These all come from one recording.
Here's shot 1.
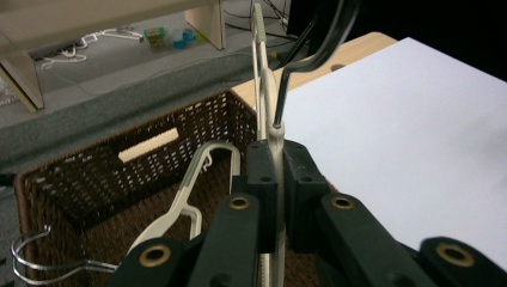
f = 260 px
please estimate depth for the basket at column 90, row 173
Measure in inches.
In this image, the depth of the basket at column 90, row 173 is roughly 12.2 in.
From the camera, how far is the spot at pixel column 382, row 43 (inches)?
The spot at pixel column 382, row 43 has a depth from the camera of 28.0 in.
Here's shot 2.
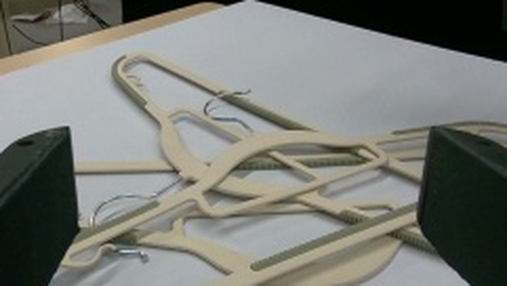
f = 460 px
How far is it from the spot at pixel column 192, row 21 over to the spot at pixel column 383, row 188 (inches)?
Straight-line distance, the spot at pixel column 192, row 21 to the spot at pixel column 383, row 188: 15.8 in.
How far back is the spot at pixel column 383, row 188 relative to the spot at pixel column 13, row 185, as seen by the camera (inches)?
The depth offset of the spot at pixel column 383, row 188 relative to the spot at pixel column 13, row 185 is 10.8 in.
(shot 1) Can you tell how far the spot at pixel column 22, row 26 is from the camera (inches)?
From the lens, the spot at pixel column 22, row 26 is about 46.6 in away.
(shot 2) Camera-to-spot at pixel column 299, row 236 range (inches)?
From the lens, the spot at pixel column 299, row 236 is about 11.7 in away.
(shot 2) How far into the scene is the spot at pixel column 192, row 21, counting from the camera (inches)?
From where the picture was taken, the spot at pixel column 192, row 21 is about 25.1 in away.
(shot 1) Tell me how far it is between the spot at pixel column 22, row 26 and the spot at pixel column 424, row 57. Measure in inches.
Straight-line distance, the spot at pixel column 22, row 26 to the spot at pixel column 424, row 57: 63.7 in.
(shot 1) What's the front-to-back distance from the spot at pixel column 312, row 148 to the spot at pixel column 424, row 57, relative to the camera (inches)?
The range offset of the spot at pixel column 424, row 57 beyond the spot at pixel column 312, row 148 is 7.7 in.
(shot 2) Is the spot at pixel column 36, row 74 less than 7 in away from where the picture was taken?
no
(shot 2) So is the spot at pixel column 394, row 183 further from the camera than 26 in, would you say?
no
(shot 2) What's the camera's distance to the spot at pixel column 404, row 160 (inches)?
The depth of the spot at pixel column 404, row 160 is 14.9 in.
